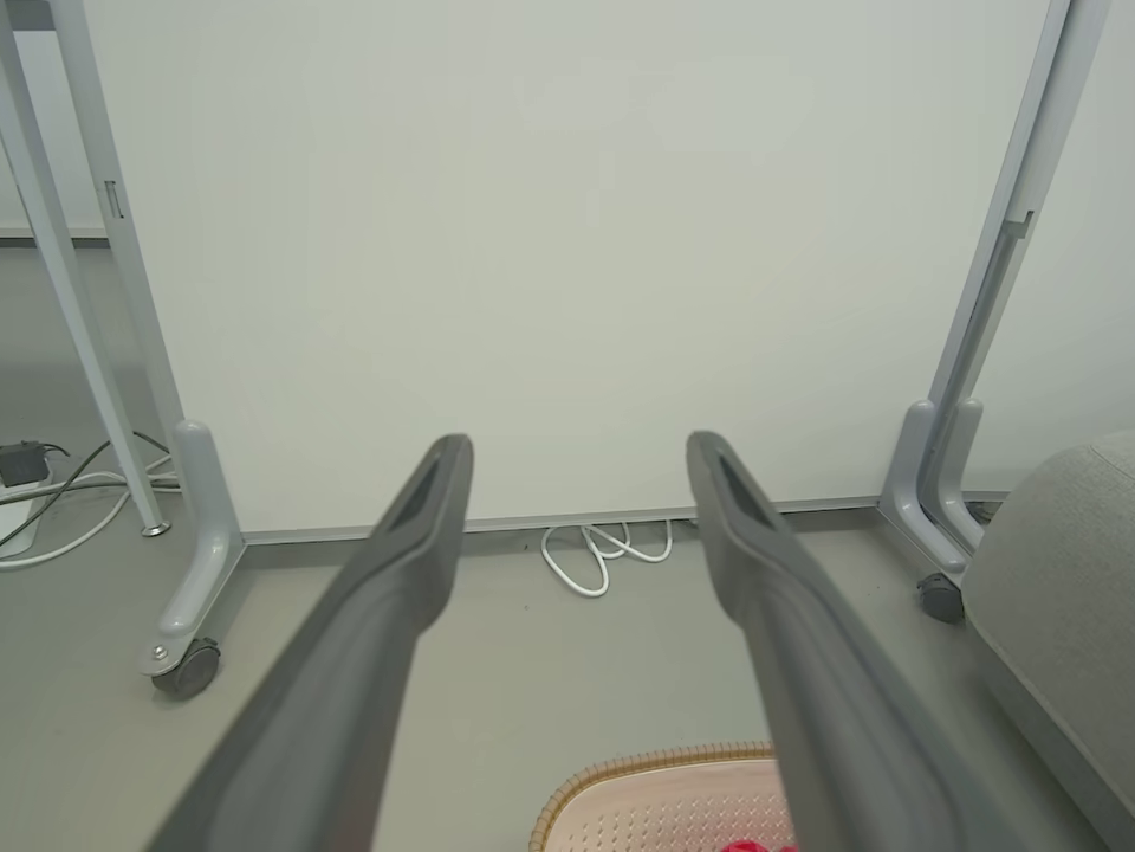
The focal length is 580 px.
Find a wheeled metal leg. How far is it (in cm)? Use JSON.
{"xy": [176, 660], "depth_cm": 58.5}
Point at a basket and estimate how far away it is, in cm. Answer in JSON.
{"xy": [686, 800], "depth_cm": 44.1}
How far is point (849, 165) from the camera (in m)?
0.644
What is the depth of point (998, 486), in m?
0.919
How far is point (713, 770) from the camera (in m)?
0.432
